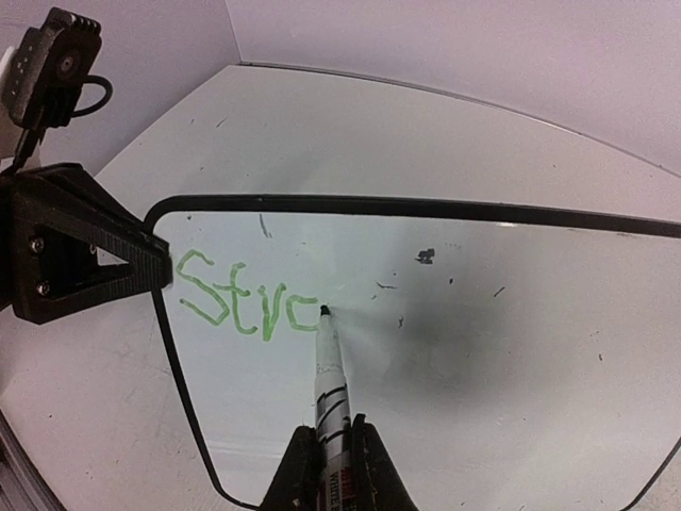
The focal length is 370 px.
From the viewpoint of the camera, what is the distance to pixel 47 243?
13.0 cm

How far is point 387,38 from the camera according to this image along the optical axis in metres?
0.53

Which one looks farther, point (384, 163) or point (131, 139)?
point (131, 139)

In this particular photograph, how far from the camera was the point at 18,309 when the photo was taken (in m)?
0.13

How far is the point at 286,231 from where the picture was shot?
0.429 ft

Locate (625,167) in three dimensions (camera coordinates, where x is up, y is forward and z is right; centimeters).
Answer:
(12.6, 39.1, 41.0)

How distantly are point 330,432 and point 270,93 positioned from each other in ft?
1.97

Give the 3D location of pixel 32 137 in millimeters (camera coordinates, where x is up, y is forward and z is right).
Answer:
(56, 126, -142)

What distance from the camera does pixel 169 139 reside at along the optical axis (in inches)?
21.18

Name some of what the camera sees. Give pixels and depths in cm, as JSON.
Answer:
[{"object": "white marker", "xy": [331, 373], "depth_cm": 10.8}, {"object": "board", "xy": [500, 362], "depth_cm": 13.9}]

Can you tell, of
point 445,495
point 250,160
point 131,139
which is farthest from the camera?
point 131,139

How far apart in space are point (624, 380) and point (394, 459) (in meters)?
0.12

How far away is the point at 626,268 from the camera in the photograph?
0.12m

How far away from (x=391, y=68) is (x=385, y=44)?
47 millimetres

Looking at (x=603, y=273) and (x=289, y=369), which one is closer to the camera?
(x=603, y=273)

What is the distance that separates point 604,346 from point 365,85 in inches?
21.23

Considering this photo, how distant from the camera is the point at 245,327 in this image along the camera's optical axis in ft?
0.49

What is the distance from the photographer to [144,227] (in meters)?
0.14
